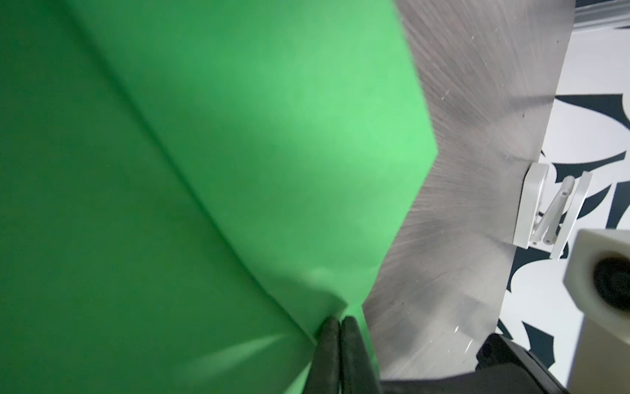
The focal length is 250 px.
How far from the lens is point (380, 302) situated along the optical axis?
12.4 centimetres

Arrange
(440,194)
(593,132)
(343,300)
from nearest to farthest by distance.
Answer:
1. (343,300)
2. (440,194)
3. (593,132)

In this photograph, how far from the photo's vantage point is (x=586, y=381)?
0.314 feet

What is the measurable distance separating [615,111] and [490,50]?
56.8 centimetres

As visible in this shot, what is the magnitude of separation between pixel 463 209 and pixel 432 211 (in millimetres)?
61

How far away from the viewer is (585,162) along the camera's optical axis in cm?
46.8

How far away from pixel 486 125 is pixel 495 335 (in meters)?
0.141

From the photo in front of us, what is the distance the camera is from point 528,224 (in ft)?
1.333

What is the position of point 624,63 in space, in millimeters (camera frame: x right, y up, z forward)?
(621, 250, 427)

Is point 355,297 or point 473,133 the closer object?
point 355,297

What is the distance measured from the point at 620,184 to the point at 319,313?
2.284 ft

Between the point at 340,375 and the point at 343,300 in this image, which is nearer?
the point at 340,375

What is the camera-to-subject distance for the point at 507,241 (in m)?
0.397

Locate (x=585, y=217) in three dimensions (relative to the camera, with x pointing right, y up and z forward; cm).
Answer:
(57.2, -4.1, 46.7)

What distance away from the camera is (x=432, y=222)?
0.148 m

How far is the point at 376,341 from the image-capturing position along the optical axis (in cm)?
13.1

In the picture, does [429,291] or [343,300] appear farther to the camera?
[429,291]

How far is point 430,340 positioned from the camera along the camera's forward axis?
0.651ft

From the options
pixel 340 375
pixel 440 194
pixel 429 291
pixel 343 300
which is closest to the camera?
pixel 340 375

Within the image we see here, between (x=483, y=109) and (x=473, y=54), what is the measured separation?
4.8 centimetres

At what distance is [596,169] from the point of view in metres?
0.457

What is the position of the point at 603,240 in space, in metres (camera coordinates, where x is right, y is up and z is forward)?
(0.105, -0.015, 0.079)
